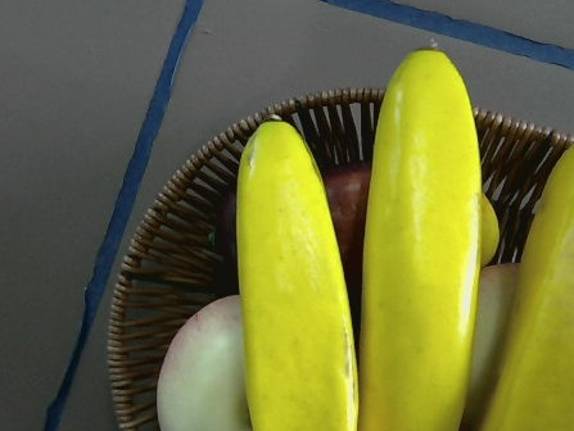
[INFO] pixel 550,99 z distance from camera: 29.2 centimetres
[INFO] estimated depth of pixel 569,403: 19.0 centimetres
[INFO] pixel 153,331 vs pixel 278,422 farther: Pixel 153,331
